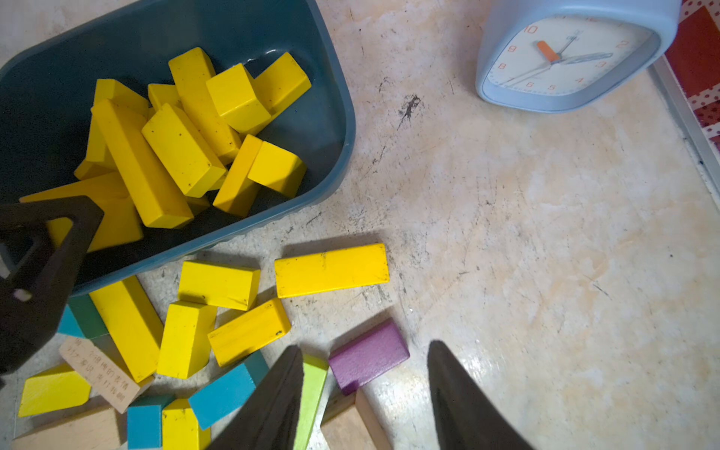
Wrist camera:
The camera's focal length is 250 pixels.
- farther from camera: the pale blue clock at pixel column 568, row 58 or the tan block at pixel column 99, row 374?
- the tan block
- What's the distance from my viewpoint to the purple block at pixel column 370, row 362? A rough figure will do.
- 19 centimetres
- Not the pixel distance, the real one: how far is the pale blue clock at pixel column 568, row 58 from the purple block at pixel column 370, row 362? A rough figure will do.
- 24 centimetres
